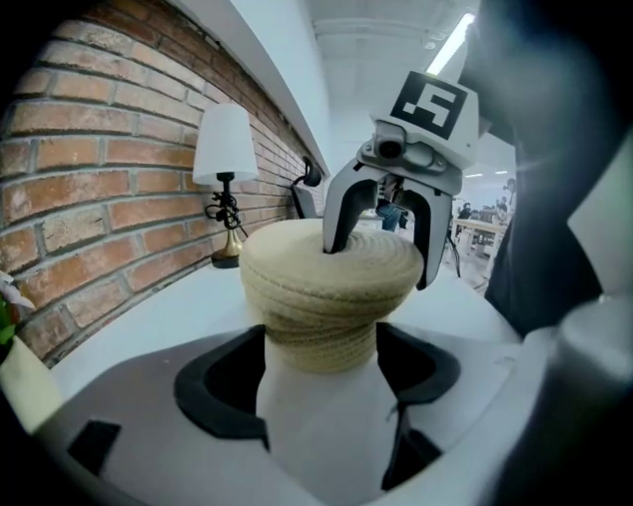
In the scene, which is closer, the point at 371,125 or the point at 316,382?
the point at 316,382

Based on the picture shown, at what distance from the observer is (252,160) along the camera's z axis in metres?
0.310

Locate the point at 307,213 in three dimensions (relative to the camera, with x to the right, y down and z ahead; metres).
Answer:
(-0.059, -0.249, 0.916)

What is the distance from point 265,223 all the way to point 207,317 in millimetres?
587

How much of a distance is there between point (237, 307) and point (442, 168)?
314mm

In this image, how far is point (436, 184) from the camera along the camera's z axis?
121 millimetres

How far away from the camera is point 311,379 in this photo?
0.110m

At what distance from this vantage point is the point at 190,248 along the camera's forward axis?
0.318m

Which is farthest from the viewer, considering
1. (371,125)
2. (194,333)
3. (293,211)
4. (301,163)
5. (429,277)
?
(371,125)

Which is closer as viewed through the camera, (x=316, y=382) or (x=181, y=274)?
(x=316, y=382)

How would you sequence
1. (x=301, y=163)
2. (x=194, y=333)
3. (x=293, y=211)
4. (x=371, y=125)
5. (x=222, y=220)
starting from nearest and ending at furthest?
(x=194, y=333), (x=222, y=220), (x=293, y=211), (x=301, y=163), (x=371, y=125)

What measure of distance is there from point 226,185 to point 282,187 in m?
0.607

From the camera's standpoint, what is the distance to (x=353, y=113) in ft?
7.127

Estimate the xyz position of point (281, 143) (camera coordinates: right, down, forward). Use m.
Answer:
(-0.220, -0.672, 0.790)

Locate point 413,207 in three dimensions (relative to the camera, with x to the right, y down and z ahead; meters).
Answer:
(0.109, -0.052, 0.148)

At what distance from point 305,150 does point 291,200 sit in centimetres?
68.4

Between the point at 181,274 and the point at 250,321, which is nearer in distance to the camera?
the point at 250,321

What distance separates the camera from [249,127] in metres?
0.297

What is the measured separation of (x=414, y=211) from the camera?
0.493 ft

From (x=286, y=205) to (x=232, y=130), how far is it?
2.319 ft

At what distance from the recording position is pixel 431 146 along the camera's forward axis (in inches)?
4.33

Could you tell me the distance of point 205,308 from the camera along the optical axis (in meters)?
0.198

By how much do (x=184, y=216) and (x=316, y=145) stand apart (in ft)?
4.338
